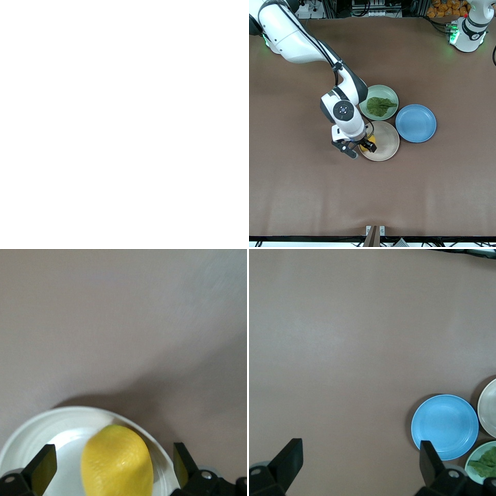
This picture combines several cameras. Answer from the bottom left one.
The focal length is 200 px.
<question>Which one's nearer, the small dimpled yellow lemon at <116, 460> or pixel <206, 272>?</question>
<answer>The small dimpled yellow lemon at <116, 460>.</answer>
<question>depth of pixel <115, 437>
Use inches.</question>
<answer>Approximately 6.2 in.</answer>
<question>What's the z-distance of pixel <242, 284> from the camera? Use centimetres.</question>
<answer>Approximately 16.4 cm.</answer>
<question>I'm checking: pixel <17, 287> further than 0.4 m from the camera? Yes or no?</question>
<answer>No.</answer>
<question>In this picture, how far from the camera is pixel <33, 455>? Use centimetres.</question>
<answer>Approximately 20.6 cm.</answer>
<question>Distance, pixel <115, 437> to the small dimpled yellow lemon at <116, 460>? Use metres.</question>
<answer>Approximately 0.018 m.</answer>
